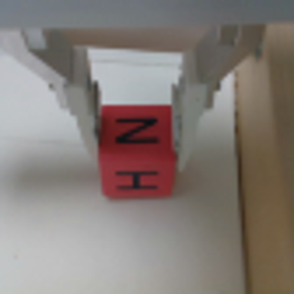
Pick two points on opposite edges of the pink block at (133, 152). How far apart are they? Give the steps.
True size: about 3.8 cm
Opposite edges: (99, 152), (173, 152)
Apparent size = 173 - 99 = 74 px
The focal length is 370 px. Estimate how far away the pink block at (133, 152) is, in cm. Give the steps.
Distance = focal length * true size / apparent size = 370 * 3.8 / 74 = 19.0 cm
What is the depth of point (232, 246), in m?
0.185
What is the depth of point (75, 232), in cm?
18.7
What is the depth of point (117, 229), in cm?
18.8
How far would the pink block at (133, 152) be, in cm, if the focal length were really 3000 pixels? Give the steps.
Distance = focal length * true size / apparent size = 3000 * 3.8 / 74 = 154.1 cm
